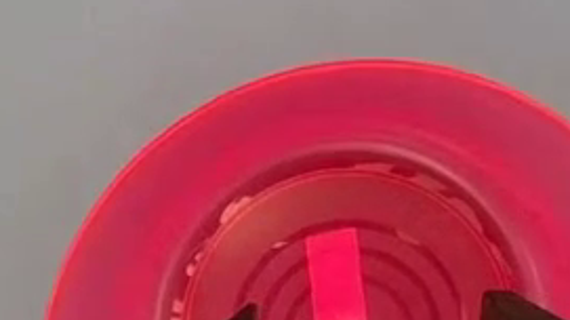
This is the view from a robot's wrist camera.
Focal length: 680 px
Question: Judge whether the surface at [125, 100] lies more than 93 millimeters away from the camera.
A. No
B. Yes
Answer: B. Yes

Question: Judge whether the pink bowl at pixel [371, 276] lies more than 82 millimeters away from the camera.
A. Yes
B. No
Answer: A. Yes

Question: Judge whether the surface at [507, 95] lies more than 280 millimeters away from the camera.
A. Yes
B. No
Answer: B. No

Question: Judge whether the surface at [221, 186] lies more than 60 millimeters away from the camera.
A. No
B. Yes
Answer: B. Yes

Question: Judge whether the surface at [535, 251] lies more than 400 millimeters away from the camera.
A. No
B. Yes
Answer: A. No

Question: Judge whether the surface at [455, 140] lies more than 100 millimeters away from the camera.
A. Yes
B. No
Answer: A. Yes

